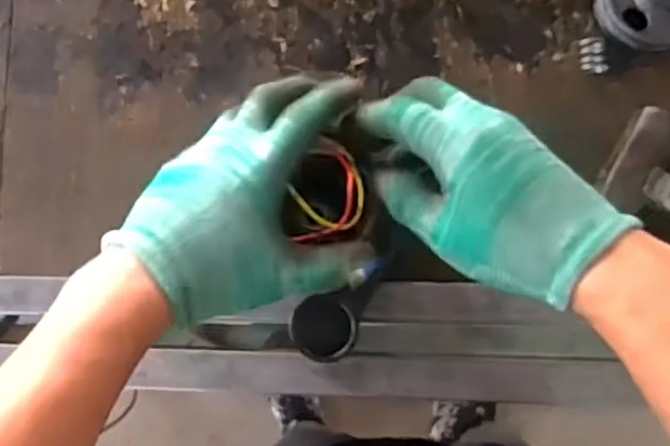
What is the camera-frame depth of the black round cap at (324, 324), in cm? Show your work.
Opposite edges: (289, 328), (359, 328)
True size parallel to the image plane ≈ 5.7 cm
Size in pixels = 359 − 289 = 70 px
Focal length ≈ 680 px
Depth = focal length × true size ÷ size in pixels = 680 × 5.7 ÷ 70 = 55.4 cm
